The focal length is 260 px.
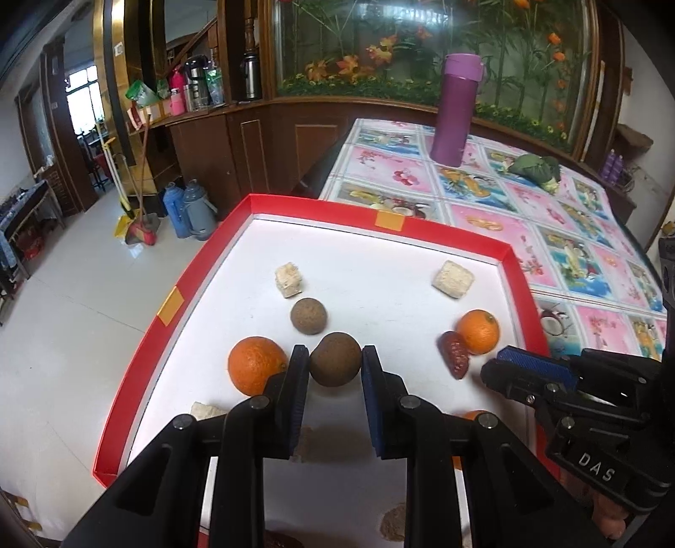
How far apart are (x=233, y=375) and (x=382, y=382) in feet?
0.247

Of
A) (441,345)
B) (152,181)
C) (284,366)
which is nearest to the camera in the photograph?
(284,366)

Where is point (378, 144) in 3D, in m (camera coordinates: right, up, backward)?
(0.084, 0.273, -0.446)

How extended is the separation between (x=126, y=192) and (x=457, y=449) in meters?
2.400

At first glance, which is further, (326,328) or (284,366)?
(326,328)

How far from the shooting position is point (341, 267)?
210 mm

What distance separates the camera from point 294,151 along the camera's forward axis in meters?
1.311

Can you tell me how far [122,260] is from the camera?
4.516 ft

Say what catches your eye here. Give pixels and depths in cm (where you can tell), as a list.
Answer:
- brown round fruit (336, 365): 11.2 cm
- large orange (257, 365): 11.7 cm
- purple flask (457, 108): 33.0 cm
- desk (560, 228)
- red-rimmed tray (446, 234): 22.3 cm

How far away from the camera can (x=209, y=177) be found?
134.4 cm

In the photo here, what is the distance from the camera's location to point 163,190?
1.576 m

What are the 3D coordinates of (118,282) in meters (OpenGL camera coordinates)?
(-1.386, 0.021, -1.241)

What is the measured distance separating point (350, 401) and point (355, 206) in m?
0.161

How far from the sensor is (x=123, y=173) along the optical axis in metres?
1.379

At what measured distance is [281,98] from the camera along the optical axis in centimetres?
109.9

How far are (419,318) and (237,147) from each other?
141.4 cm

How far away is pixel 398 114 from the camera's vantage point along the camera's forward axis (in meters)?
1.050
